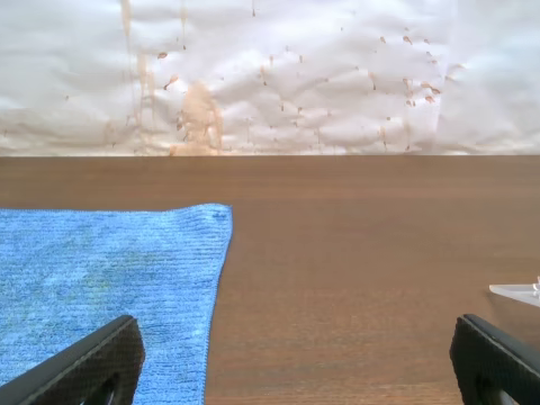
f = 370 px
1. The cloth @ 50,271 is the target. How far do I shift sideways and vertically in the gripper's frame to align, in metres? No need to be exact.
0.24 metres to the left; 0.14 metres down
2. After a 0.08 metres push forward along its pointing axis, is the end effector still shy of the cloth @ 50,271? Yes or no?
Yes
